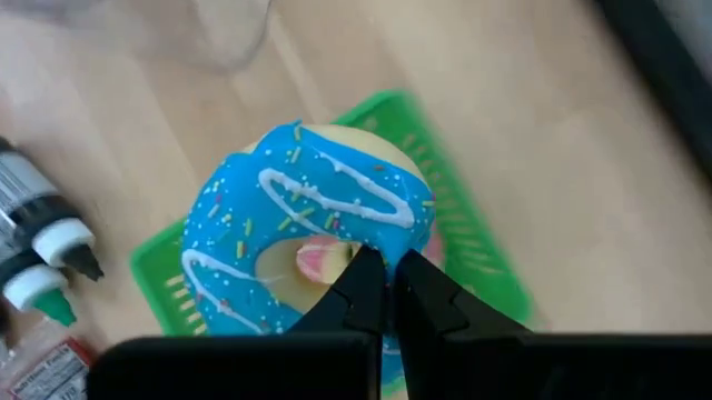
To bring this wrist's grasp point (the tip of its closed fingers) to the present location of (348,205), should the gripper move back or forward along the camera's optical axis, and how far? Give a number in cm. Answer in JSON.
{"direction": "back", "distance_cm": 1.9}

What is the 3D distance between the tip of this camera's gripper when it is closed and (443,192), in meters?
0.056

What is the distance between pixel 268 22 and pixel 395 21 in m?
0.075

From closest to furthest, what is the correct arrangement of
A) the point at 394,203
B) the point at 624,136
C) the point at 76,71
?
the point at 394,203, the point at 624,136, the point at 76,71

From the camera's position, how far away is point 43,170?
0.790ft

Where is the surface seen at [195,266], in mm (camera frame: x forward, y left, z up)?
(98, 43, -19)

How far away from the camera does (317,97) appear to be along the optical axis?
21.1 cm

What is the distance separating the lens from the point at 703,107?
0.172m

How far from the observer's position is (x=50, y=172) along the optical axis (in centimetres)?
24.0

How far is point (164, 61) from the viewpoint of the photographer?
22.5 cm

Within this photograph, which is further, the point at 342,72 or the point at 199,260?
the point at 342,72

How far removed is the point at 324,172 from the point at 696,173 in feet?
0.669

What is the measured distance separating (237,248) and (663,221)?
21.1 cm

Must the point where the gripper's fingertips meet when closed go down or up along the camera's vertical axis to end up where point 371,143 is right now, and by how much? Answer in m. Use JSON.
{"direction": "up", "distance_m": 0.033}

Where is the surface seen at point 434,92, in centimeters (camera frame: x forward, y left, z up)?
(20.1, -4.5, 5.8)

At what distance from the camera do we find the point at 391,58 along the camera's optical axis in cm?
20.4

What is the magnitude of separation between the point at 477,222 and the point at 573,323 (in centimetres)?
10.1

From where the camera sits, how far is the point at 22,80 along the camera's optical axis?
0.791ft

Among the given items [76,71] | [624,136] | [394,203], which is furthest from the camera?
[76,71]

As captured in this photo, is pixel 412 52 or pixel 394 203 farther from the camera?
pixel 412 52

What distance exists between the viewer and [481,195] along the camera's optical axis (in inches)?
7.83

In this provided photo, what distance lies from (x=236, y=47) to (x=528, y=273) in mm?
211

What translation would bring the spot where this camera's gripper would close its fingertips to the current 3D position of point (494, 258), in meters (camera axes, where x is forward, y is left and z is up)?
(0.040, -0.047, -0.007)

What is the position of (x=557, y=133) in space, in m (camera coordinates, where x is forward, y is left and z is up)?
(0.192, -0.109, 0.034)

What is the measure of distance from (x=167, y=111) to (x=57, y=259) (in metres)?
0.110

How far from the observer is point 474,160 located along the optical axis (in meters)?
0.199

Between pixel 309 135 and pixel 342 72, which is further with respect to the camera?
pixel 342 72
